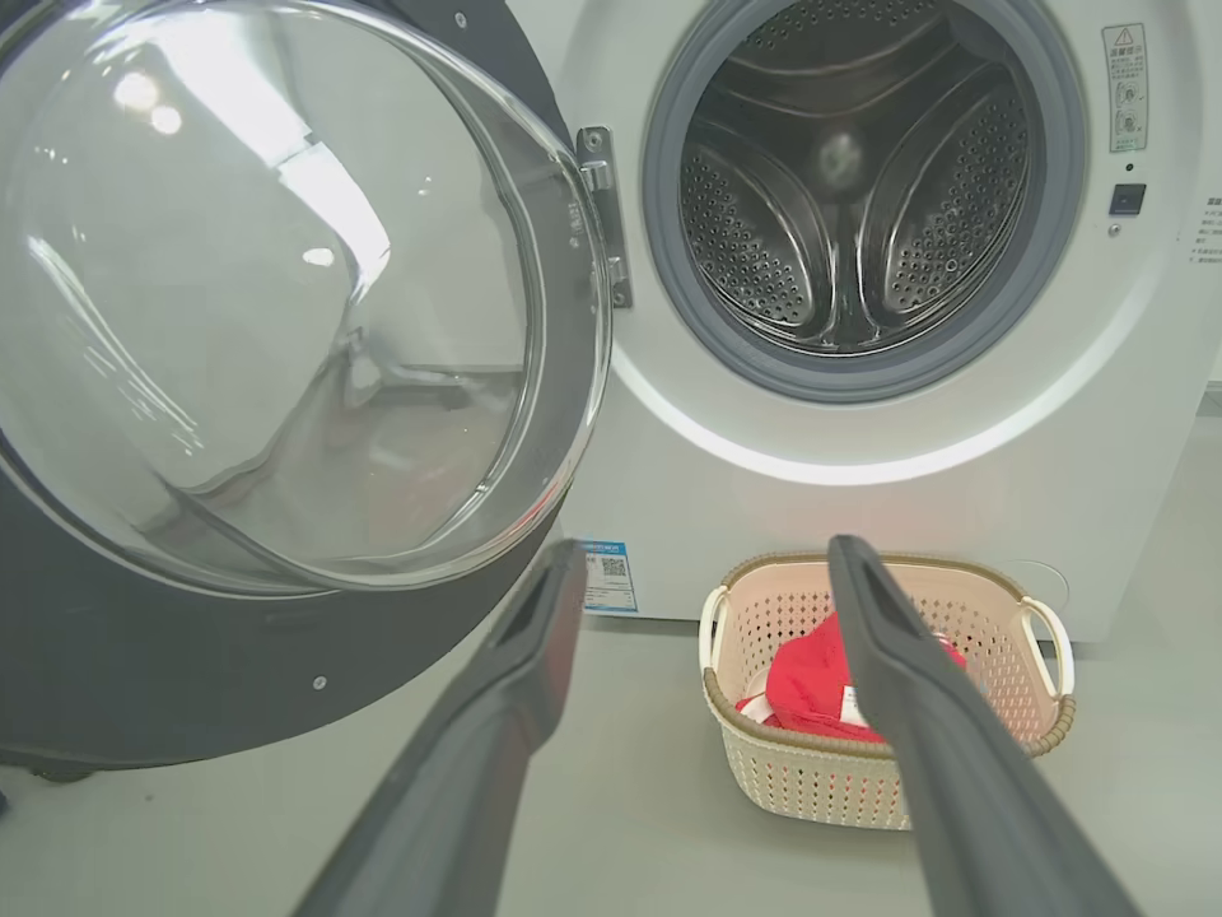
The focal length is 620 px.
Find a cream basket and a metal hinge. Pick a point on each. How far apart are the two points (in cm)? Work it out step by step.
Cream basket: at (816, 778), depth ≈ 50.6 cm
Metal hinge: at (596, 150), depth ≈ 49.5 cm
Offset in the image plane ≈ 53.9 cm
Depth offset = 50.6 − 49.5 = 1.1 cm
Straight-line distance = √(offset in the image plane² + depth offset²) = √(53.9² + 1.1²) = 53.9 cm
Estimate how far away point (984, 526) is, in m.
0.63
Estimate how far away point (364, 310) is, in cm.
33.3
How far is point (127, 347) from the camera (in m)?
0.24
